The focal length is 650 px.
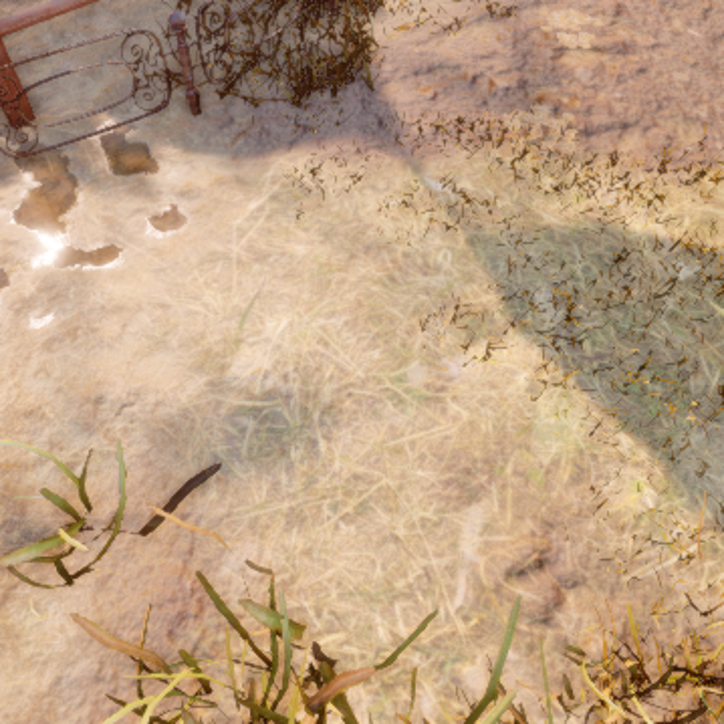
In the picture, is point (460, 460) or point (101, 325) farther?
point (101, 325)

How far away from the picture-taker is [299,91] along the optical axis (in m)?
5.97

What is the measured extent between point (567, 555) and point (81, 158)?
5.22 metres

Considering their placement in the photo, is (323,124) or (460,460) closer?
(460,460)

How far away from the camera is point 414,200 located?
17.2ft

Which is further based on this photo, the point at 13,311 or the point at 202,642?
the point at 13,311

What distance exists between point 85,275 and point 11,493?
1.85 m

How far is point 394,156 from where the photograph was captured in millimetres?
5534

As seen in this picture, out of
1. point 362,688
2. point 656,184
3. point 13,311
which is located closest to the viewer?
point 362,688

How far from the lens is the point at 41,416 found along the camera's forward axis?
4.16 m

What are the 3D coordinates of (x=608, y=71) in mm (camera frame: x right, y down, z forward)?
(2414, -2871, 6412)

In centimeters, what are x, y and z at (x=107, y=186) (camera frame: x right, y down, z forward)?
(-226, -156, 560)

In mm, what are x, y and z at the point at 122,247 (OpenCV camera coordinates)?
(-1971, -943, 5174)

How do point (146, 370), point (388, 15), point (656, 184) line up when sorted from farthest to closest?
point (388, 15) > point (656, 184) > point (146, 370)

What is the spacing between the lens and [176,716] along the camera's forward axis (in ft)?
9.96

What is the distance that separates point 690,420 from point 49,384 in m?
4.23

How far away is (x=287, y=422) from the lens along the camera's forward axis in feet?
13.6

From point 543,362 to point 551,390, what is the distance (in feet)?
0.77

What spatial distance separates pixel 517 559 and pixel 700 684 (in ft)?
3.28

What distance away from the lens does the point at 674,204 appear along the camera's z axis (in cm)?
548

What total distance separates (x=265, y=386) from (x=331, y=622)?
5.10 ft

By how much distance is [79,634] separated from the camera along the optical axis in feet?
11.2

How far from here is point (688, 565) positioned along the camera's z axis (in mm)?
3724
